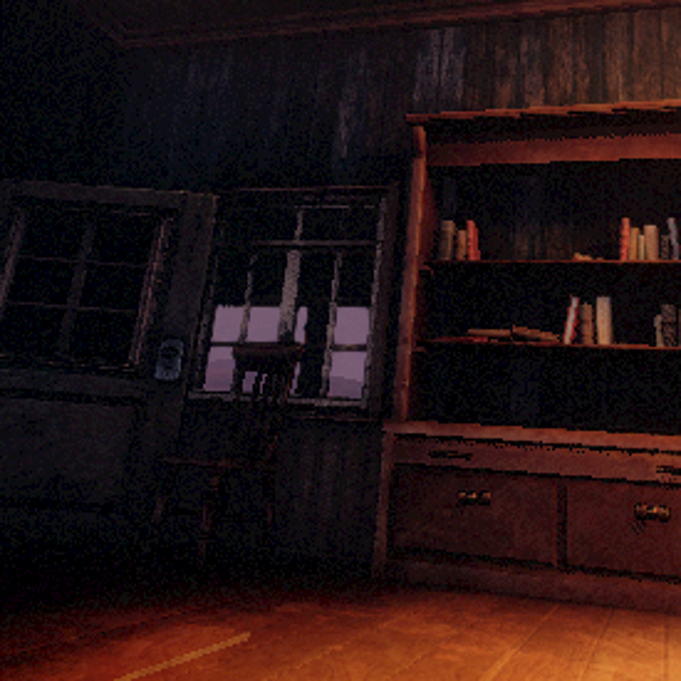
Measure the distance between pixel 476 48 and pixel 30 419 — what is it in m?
3.89

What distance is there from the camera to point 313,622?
3145mm

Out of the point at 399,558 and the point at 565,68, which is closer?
the point at 399,558

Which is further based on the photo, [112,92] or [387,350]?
[112,92]

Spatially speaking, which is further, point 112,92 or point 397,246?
point 112,92

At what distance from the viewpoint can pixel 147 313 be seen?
529cm

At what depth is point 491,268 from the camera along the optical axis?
4.83 m

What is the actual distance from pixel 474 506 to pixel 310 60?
362cm

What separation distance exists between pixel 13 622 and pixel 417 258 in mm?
2858

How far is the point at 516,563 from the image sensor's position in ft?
14.3

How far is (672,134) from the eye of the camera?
4.46 metres

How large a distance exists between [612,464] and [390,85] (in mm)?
3169

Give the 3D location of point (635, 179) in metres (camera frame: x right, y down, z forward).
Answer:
(1.95, -1.06, 4.99)

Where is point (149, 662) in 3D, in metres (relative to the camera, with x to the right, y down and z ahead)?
(-0.47, 0.79, 2.33)

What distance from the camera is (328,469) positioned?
541cm

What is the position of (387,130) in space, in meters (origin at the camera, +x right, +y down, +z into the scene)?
(0.35, -1.57, 5.72)

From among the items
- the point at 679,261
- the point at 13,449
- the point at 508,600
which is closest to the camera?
the point at 508,600

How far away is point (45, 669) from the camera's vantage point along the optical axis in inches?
86.8

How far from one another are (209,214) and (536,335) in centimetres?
229

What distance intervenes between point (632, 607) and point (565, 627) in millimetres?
887

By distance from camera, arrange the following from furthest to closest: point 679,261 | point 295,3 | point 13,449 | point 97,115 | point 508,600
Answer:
point 97,115 > point 295,3 > point 13,449 > point 679,261 > point 508,600

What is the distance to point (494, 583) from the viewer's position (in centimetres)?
437

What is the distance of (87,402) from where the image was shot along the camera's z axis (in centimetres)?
523
